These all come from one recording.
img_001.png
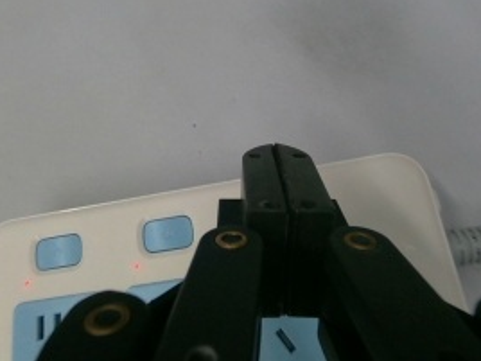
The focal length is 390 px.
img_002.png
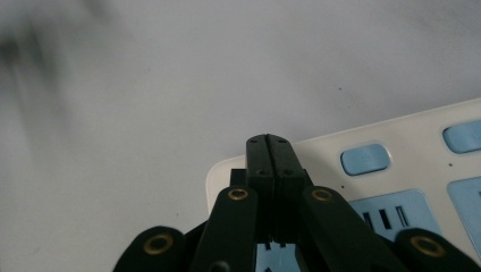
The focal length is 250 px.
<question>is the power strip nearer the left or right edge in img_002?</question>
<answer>right</answer>
